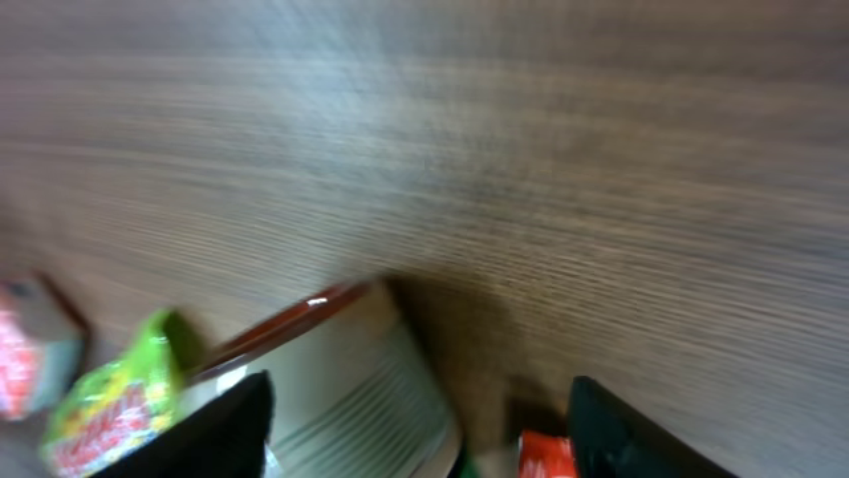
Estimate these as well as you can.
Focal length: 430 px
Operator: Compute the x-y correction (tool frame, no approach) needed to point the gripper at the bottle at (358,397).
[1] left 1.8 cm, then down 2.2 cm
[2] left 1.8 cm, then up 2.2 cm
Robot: [1]
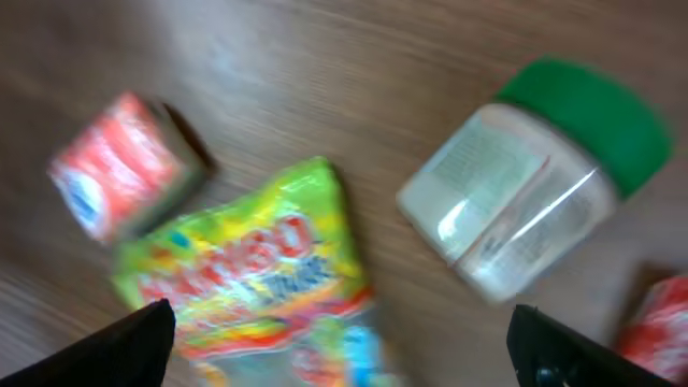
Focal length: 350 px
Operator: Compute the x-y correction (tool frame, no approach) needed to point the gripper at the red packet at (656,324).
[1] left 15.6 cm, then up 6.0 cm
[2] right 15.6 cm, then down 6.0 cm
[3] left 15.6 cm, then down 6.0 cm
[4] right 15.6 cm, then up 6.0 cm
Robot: [2]
